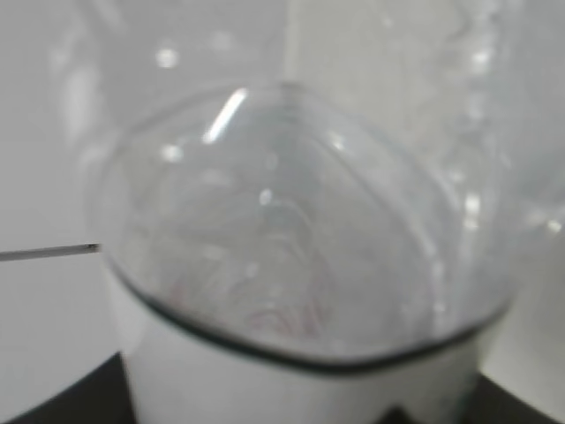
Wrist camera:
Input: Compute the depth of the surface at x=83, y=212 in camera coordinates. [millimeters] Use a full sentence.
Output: The distance from the camera to the surface at x=83, y=212 is 361mm.
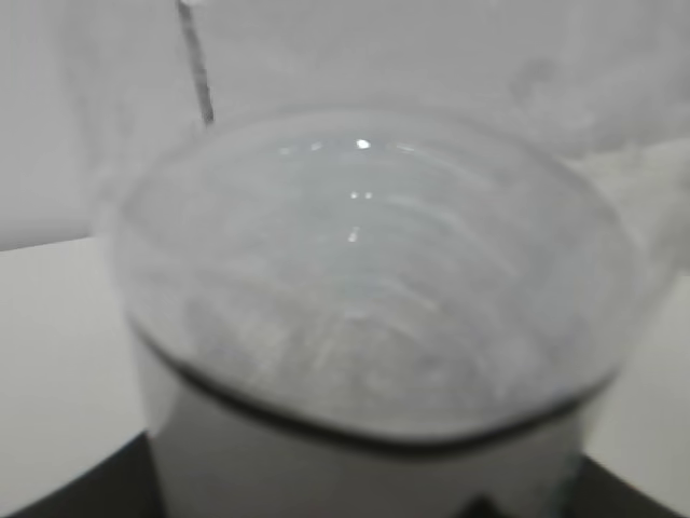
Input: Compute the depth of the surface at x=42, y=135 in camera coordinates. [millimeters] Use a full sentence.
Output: The distance from the camera to the surface at x=42, y=135 is 350mm.
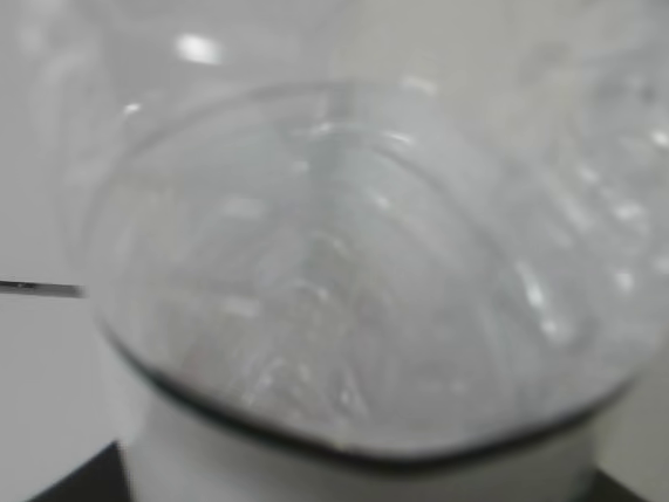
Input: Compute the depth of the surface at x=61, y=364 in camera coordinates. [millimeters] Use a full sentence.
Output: The distance from the camera to the surface at x=61, y=364 is 368mm.
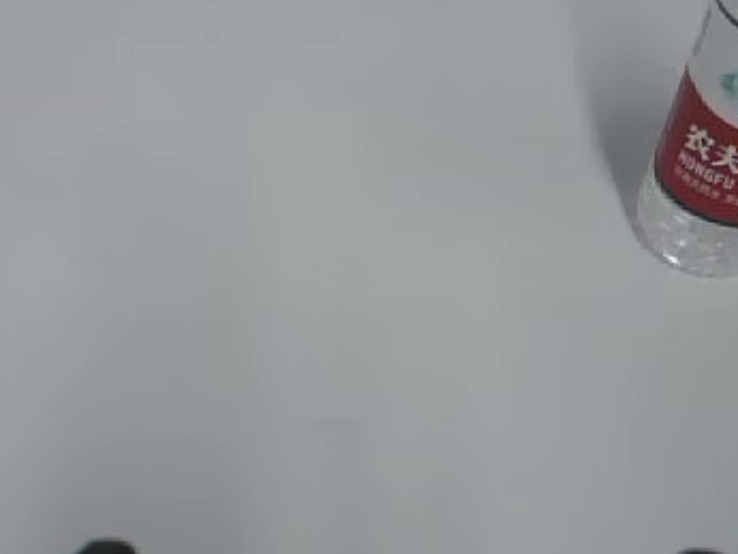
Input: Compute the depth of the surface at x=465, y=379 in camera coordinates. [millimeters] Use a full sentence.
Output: The distance from the camera to the surface at x=465, y=379 is 412mm.
